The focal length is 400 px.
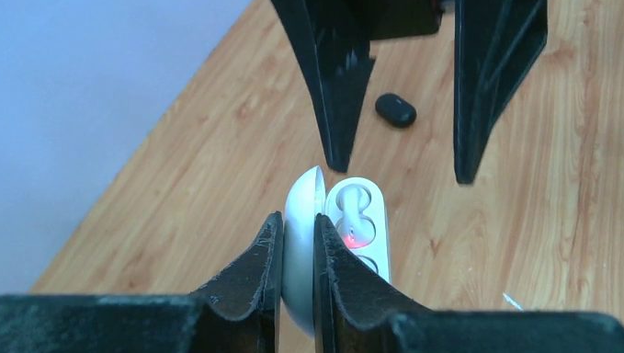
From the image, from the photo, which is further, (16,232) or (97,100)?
(97,100)

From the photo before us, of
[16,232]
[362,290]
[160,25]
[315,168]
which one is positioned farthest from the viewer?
[160,25]

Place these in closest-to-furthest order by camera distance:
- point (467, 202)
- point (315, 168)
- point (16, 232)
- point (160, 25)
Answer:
point (315, 168)
point (467, 202)
point (16, 232)
point (160, 25)

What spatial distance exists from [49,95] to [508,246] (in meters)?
0.602

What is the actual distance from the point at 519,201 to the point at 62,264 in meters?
0.616

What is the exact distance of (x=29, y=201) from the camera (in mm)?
525

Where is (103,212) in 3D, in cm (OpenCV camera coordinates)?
(-32.0, 5.6, 59.9)

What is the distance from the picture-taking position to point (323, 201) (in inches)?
5.89

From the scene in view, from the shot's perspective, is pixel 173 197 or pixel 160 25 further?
pixel 160 25

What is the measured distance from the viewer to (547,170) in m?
0.482

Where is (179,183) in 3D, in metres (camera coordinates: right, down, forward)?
(-0.202, 0.010, 0.600)

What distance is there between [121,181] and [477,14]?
2.007 feet

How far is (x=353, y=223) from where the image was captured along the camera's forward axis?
0.155m

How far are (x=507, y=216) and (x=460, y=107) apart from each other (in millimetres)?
355

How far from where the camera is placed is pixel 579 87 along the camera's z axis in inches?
21.28

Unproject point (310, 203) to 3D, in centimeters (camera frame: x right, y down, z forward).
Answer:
(-0.1, 1.0, 14.5)

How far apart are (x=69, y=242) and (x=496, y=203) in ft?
1.946

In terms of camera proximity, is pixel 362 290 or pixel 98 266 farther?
pixel 98 266

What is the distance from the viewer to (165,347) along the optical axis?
0.031m

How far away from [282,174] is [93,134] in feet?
0.968

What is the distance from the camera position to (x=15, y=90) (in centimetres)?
48.1

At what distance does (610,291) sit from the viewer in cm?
39.3

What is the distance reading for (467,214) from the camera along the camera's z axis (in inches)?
18.59
